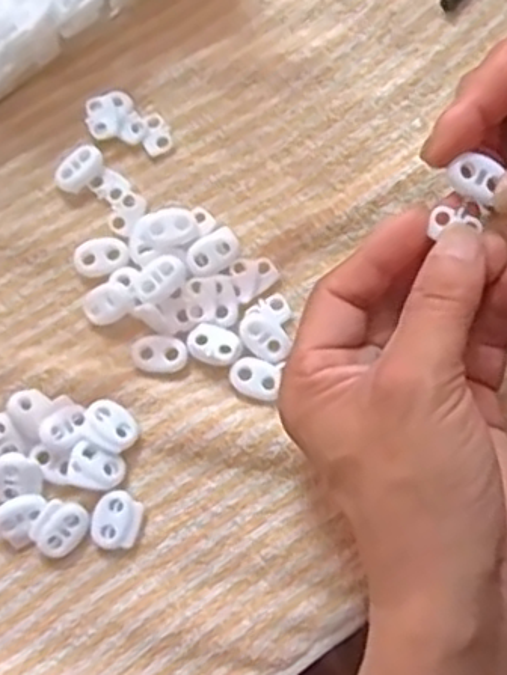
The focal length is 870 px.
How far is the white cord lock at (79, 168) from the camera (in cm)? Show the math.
Edge pixels: (58, 188), (99, 149)
Physical size ≈ 2.4 cm
Size in pixels = √((99 - 58)² + (188 - 149)²) = 57 px
Distance = focal length × physical size / size in pixels = 870 × 2.4 / 57 = 36.6 cm
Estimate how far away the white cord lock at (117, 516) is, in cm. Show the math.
Edge pixels: (117, 490), (117, 550)
Physical size ≈ 2.3 cm
Size in pixels = 550 - 490 = 60 px
Distance = focal length × physical size / size in pixels = 870 × 2.3 / 60 = 33.3 cm
